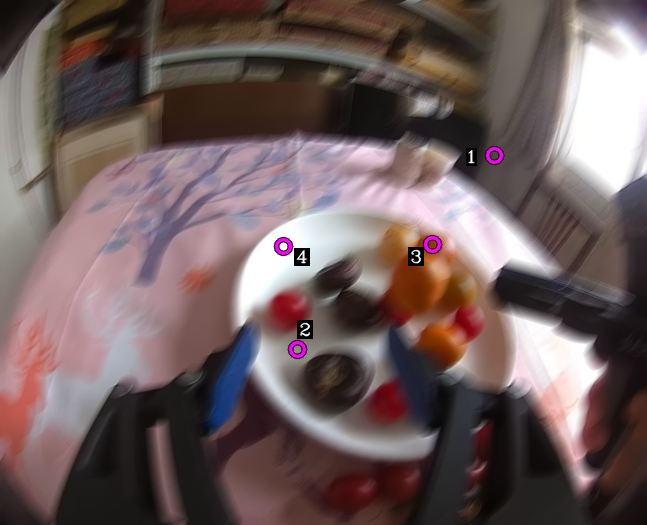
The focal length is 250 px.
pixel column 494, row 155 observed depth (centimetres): 120.7
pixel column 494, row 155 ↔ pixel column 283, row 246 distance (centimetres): 167.4
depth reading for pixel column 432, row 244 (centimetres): 24.5
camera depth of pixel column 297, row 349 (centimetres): 18.0
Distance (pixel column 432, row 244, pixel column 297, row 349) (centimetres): 17.4
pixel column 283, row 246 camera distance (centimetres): 23.2
